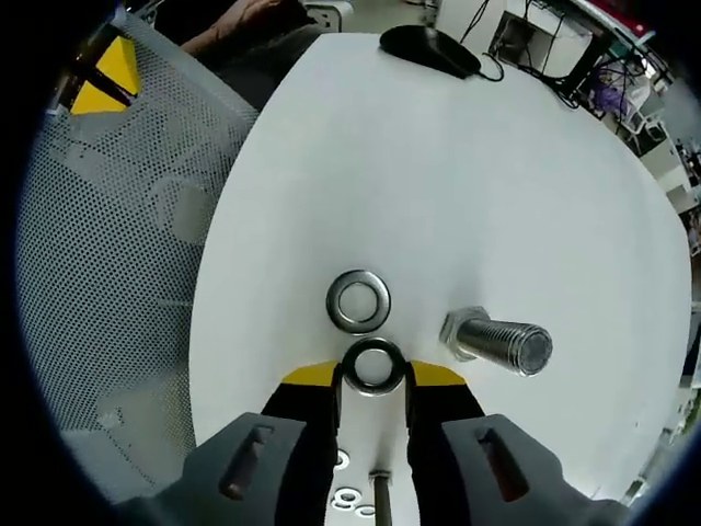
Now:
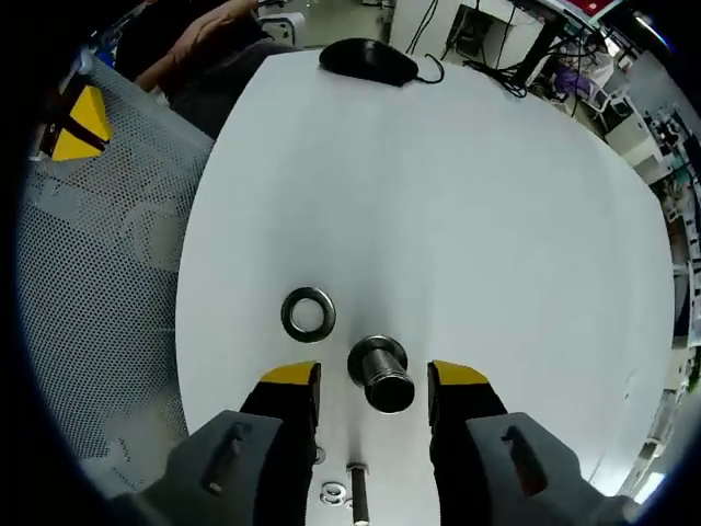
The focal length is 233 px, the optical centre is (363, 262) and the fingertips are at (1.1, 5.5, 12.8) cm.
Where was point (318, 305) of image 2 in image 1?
[371, 292]
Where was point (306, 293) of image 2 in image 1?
[357, 277]
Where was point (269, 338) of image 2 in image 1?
[303, 327]
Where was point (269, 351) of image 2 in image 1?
[302, 342]
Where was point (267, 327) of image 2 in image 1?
[303, 315]
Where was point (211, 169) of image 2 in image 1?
[253, 142]
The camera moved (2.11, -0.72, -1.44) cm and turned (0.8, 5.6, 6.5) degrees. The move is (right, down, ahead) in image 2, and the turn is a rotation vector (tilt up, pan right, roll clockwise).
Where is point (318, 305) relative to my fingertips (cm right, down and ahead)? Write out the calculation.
Match in image 1: (371, 292)
Lens distortion: small
With the camera's turn undone = (371, 292) rotated by (-0.8, -5.6, -6.5) degrees = (352, 296)
Parallax in x = 352 - 318 = 34 px
Pixels from centre = 352 - 363 = -11 px
Depth = (focal length * move right - pixels from centre * move ahead) / parallax = (233 * 2.11 - (-11) * (-1.44)) / 34 = (491.63 - 15.84) / 34 = 475.79 / 34 = 14.0 cm
Right of the camera = (x - centre x) * depth / focal length = (318 - 363) * 14.0 / 233 = -2.7 cm
Down from the camera = (y - centre y) * depth / focal length = (305 - 262) * 14.0 / 233 = 2.6 cm
Offset = (right, down, depth) - fingertips = (-2.7, 2.6, 14.0) - (1.1, 5.5, 12.8) = (-3.8, -2.9, 1.2) cm
If I closed now, would that point be between the fingertips? no
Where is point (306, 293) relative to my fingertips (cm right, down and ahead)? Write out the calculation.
Match in image 1: (357, 277)
Lens distortion: too large to triangulate
Estimated depth: about 14.7 cm
Right of the camera: about -3.8 cm
Down from the camera: about 2.0 cm
Offset = (right, down, depth) - fingertips = (-3.8, 2.0, 14.7) - (1.1, 5.5, 12.8) = (-4.9, -3.5, 1.9) cm
If I closed now, would that point be between the fingertips? no
